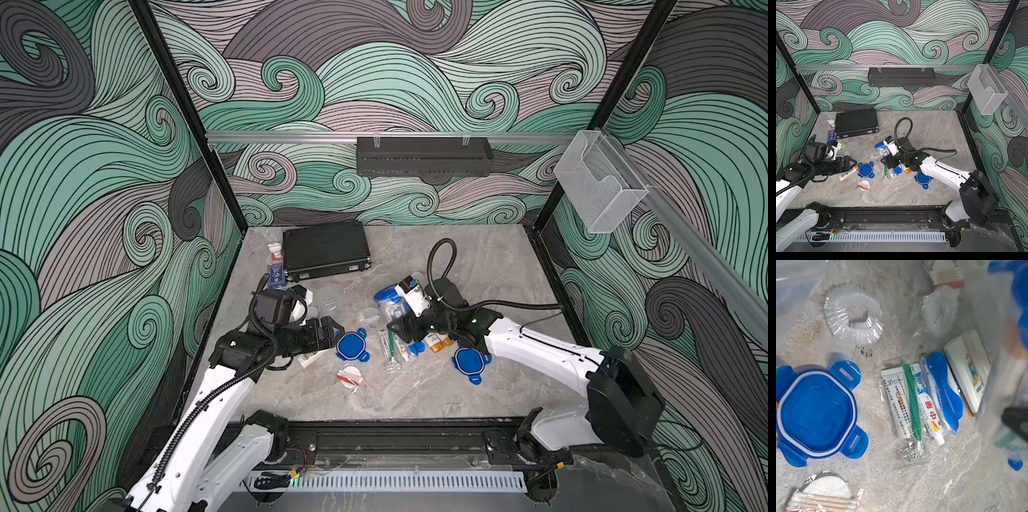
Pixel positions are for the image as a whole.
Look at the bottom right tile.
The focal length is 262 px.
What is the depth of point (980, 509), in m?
0.40
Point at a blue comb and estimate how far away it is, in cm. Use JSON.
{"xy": [943, 391], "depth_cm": 36.7}
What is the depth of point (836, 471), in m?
0.28
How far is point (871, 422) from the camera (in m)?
0.31
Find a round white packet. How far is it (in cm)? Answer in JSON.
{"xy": [823, 507], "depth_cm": 26.9}
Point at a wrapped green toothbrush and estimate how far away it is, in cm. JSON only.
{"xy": [911, 403], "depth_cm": 33.4}
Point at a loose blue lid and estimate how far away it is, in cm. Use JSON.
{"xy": [817, 411], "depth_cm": 27.2}
